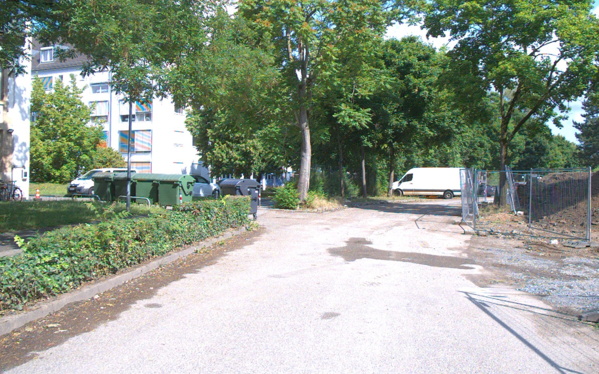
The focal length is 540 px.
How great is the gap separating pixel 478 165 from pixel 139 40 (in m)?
66.4

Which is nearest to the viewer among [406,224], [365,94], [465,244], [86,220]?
[465,244]

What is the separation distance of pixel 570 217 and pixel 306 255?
491 inches

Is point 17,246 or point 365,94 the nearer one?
point 17,246

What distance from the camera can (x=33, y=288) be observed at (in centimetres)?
570

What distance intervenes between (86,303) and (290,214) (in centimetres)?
1803

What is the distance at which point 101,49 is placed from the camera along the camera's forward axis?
7.55 meters

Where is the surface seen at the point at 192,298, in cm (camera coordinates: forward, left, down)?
(715, 141, 140)

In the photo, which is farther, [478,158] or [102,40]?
[478,158]

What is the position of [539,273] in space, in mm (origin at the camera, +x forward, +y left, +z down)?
(10801, -4834, 1662)

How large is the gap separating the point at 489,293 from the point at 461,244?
673cm

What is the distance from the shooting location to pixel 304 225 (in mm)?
19607

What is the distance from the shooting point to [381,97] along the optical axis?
3007 centimetres

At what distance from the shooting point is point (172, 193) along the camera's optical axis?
21921mm

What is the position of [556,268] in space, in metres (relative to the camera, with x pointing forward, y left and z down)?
(11.41, -5.49, 1.66)

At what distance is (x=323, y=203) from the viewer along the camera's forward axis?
1050 inches

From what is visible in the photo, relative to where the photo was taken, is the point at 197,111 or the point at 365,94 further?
the point at 365,94

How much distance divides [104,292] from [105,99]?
55411 millimetres

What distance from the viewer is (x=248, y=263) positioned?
1040cm

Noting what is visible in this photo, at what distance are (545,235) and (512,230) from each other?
1452 millimetres

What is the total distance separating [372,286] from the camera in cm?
854

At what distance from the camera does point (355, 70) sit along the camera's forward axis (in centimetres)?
2543

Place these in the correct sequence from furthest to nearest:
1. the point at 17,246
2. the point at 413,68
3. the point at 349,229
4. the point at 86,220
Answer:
the point at 413,68 → the point at 349,229 → the point at 86,220 → the point at 17,246
